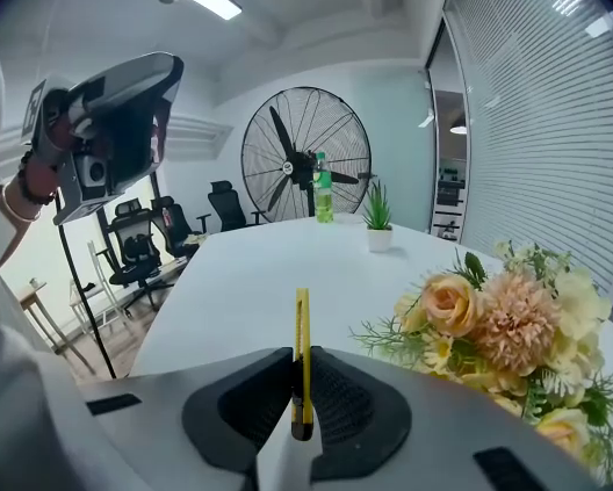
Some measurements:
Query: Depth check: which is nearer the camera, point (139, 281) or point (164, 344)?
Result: point (164, 344)
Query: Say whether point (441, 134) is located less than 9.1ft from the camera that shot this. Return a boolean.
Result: true
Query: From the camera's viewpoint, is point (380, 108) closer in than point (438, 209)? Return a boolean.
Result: true
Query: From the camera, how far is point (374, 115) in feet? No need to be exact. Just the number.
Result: 6
